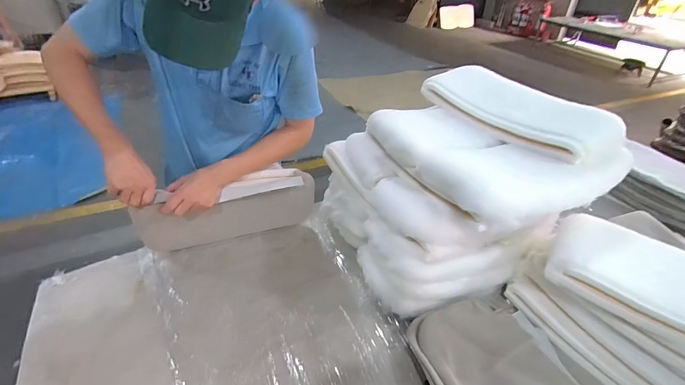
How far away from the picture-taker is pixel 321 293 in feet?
2.946

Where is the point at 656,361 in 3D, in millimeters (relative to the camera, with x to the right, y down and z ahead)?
(555, 300, 644)

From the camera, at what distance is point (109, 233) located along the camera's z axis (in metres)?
2.061

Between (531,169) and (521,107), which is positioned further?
(521,107)

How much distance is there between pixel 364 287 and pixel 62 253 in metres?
1.865

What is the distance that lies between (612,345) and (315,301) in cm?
61.5

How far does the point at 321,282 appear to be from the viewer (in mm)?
922

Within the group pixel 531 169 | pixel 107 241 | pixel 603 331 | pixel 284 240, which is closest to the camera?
pixel 603 331

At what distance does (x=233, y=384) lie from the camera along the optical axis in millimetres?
708

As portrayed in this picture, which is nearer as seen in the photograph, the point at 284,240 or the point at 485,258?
the point at 485,258

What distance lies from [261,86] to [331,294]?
0.522 meters

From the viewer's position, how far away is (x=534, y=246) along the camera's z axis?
2.820ft

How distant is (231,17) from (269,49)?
17.0 cm

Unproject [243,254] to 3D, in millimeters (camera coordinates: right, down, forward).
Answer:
(-275, 173, 1012)

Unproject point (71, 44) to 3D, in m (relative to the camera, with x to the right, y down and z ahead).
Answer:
(-0.577, -0.315, 0.774)

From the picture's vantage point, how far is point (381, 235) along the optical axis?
85.1 cm

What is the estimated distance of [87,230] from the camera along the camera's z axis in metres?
2.010

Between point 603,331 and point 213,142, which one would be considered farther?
point 213,142

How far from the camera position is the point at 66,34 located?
2.538 ft

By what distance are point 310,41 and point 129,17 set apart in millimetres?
386

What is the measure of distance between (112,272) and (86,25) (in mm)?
579

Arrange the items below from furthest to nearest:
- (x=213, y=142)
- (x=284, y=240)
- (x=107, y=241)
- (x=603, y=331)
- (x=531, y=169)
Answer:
(x=107, y=241) > (x=284, y=240) > (x=213, y=142) > (x=531, y=169) > (x=603, y=331)

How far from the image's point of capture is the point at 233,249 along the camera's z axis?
1029 millimetres
